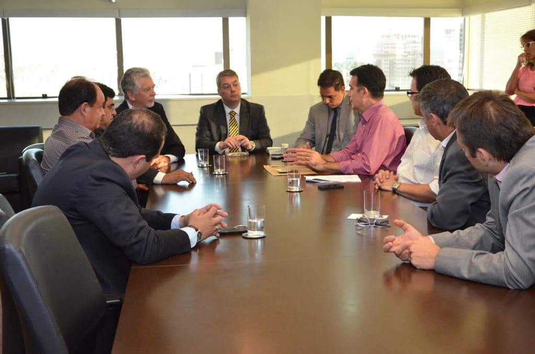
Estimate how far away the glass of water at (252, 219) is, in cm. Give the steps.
Opposite edges: (254, 205), (254, 238)
Actual size across the line of sight ~ 13.4 cm
Size in pixels = 238 - 205 = 33 px
Focal length ~ 600 px
Depth = focal length * actual size / size in pixels = 600 * 13.4 / 33 = 243.6 cm
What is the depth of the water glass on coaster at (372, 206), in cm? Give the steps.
Opposite edges: (372, 188), (371, 223)
Actual size across the line of sight ~ 15.0 cm
Size in pixels = sqrt((372 - 371)**2 + (223 - 188)**2) = 35 px
Depth = focal length * actual size / size in pixels = 600 * 15.0 / 35 = 257.1 cm
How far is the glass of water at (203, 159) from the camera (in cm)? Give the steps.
Opposite edges: (202, 148), (204, 167)
Actual size across the line of sight ~ 14.7 cm
Size in pixels = sqrt((204 - 202)**2 + (167 - 148)**2) = 19 px
Depth = focal length * actual size / size in pixels = 600 * 14.7 / 19 = 464.2 cm
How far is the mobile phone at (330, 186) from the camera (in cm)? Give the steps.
Opposite edges: (317, 186), (343, 184)
Actual size across the line of sight ~ 14.8 cm
Size in pixels = sqrt((343 - 317)**2 + (186 - 184)**2) = 26 px
Depth = focal length * actual size / size in pixels = 600 * 14.8 / 26 = 341.5 cm
